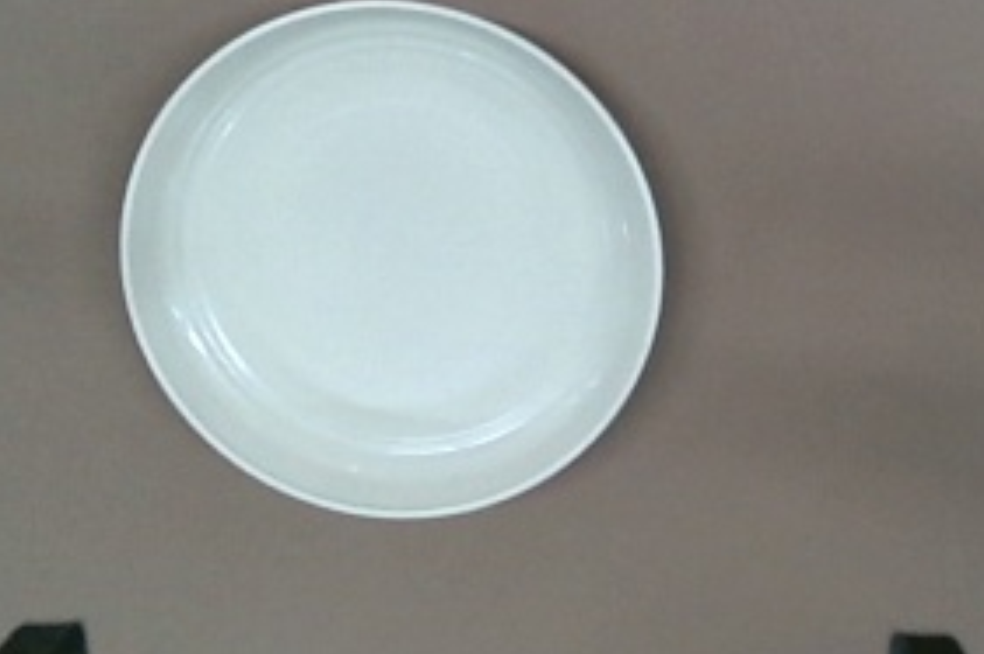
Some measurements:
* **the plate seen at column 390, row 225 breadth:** 19.8 centimeters
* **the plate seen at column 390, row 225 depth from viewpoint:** 51.1 centimeters
